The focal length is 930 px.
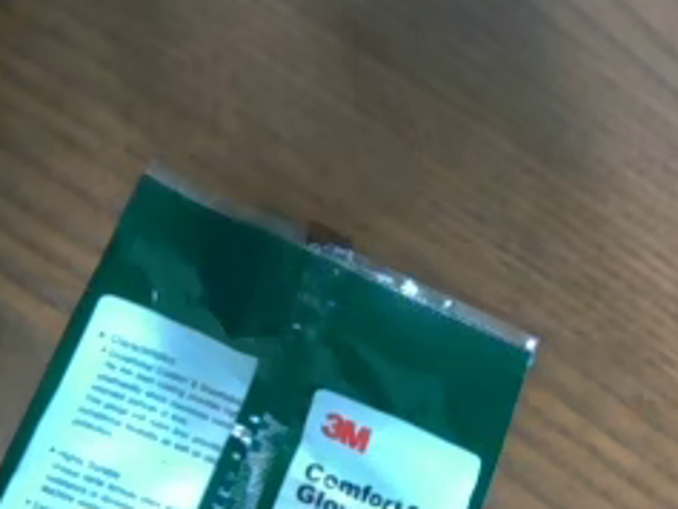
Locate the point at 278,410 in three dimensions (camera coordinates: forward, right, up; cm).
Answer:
(27.8, -1.7, -4.7)

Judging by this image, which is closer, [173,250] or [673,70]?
[173,250]

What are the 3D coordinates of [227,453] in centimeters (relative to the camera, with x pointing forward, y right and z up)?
(27.1, -3.2, -5.8)

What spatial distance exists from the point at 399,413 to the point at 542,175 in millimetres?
104

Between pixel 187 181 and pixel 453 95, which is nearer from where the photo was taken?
pixel 187 181

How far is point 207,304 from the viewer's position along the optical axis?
0.938 ft

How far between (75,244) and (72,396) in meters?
0.05

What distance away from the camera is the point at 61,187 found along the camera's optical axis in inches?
11.43

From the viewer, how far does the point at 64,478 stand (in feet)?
0.85

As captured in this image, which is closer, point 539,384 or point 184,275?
point 184,275

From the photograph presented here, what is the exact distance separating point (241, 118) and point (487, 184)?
8.7 cm

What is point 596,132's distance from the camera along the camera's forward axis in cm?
34.1

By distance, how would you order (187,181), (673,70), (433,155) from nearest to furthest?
(187,181)
(433,155)
(673,70)

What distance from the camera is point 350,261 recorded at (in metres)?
0.30

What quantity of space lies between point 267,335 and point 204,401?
2.8 cm

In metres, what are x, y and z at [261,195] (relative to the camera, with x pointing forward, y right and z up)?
(0.305, -0.024, 0.019)

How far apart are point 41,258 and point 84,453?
60 millimetres

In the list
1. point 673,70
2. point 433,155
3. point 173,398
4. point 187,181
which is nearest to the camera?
point 173,398

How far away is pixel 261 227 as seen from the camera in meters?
0.30

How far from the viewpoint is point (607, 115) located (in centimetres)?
34.4

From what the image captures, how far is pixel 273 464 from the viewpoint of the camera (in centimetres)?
27.2

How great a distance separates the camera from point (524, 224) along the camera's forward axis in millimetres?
326
